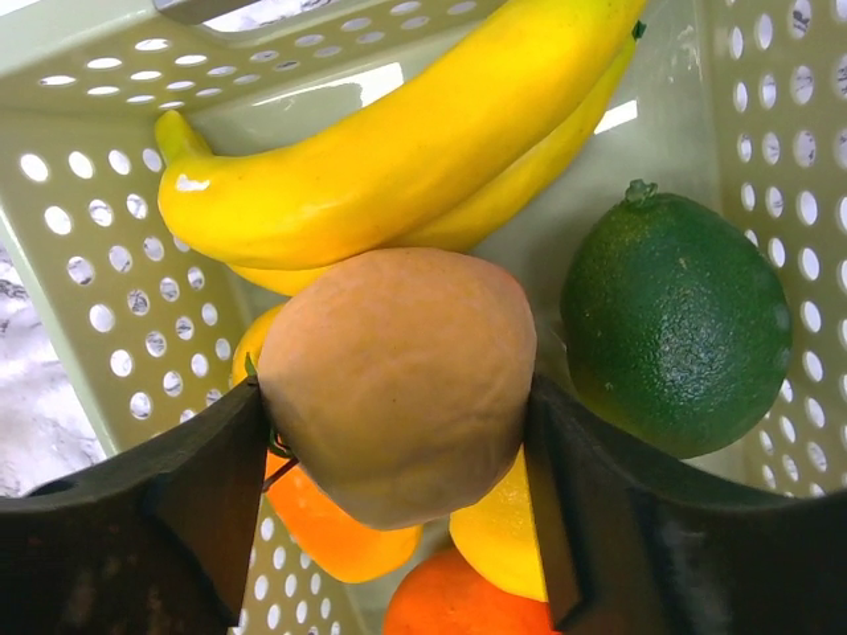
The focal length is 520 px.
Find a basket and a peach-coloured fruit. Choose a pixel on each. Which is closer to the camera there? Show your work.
Basket: at (106, 265), depth ≈ 15.8 cm
Peach-coloured fruit: at (397, 377), depth ≈ 11.3 cm
Comparison: 11.3 < 15.8
Closer: peach-coloured fruit
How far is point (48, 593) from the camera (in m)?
0.050
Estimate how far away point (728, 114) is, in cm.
16.3
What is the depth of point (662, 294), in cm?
13.6
